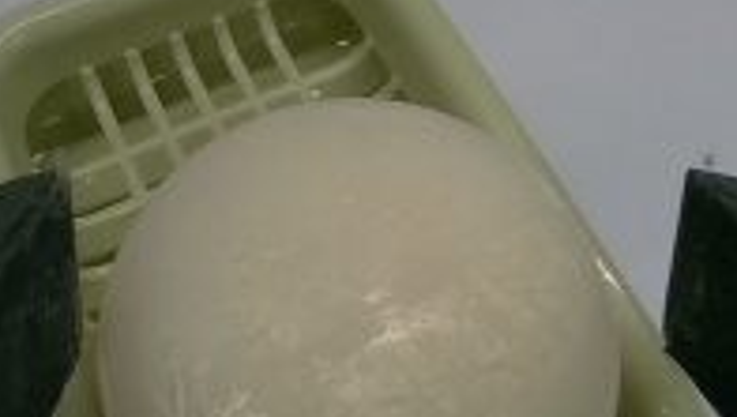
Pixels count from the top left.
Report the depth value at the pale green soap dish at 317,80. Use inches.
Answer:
6.0
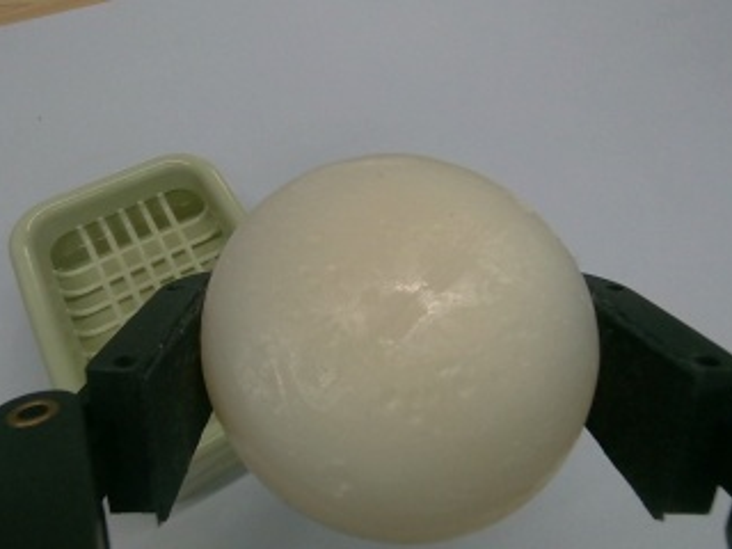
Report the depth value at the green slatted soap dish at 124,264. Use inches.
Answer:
7.7
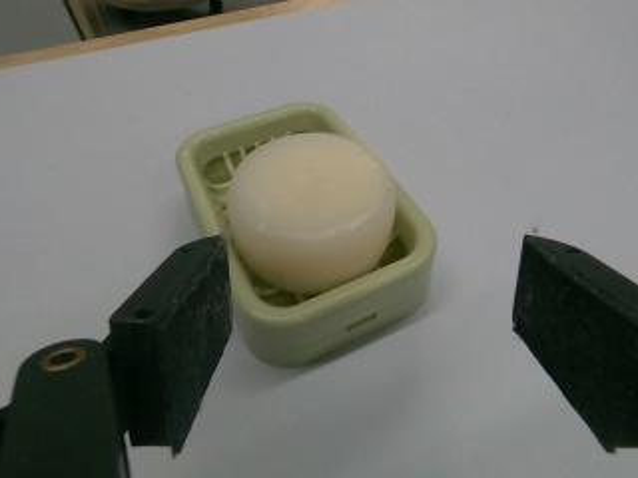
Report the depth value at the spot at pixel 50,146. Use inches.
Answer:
10.4
